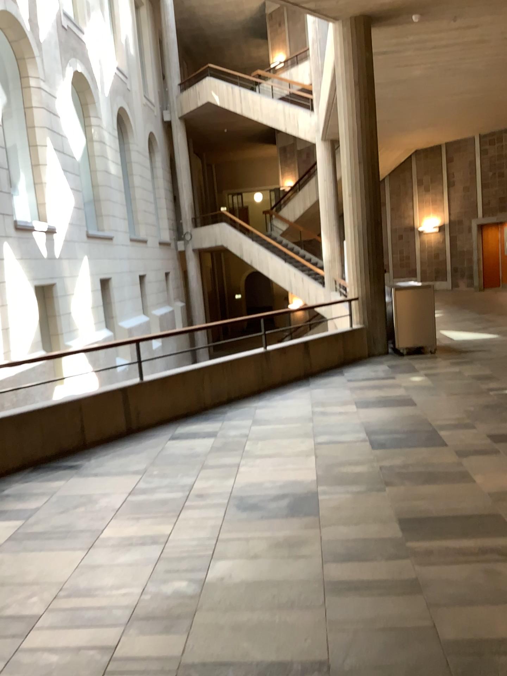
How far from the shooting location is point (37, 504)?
404 cm

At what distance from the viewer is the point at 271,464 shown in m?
4.39

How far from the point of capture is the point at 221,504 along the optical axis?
3.74 m

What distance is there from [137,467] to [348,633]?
2.62 metres

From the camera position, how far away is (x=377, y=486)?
382 centimetres

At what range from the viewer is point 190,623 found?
2.54 m

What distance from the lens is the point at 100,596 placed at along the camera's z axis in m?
2.80

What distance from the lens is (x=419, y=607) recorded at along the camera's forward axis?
99.1 inches

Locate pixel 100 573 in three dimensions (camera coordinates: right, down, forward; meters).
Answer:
(-0.81, 1.30, 3.03)

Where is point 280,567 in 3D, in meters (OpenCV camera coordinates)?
(0.14, 1.22, 2.92)

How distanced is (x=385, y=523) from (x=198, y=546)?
1.09m

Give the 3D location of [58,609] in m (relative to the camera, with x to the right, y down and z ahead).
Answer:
(-0.94, 1.35, 2.73)

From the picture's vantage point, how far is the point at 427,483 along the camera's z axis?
3807 mm

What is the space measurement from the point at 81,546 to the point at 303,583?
1.38m

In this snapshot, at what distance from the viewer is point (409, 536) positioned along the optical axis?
123 inches
